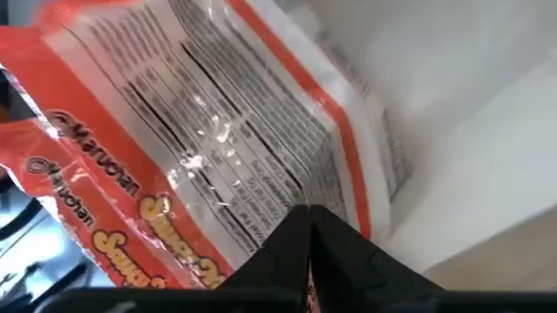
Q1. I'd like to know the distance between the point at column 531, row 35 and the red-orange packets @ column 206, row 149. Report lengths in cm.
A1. 13.7 cm

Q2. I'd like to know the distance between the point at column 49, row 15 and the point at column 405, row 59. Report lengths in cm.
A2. 13.7 cm

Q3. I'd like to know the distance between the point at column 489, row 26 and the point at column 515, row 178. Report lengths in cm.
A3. 7.2 cm

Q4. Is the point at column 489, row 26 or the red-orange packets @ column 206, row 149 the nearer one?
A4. the red-orange packets @ column 206, row 149

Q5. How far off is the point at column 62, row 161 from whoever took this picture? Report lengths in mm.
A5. 102 mm

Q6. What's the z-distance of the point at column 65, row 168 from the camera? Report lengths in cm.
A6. 10.2 cm

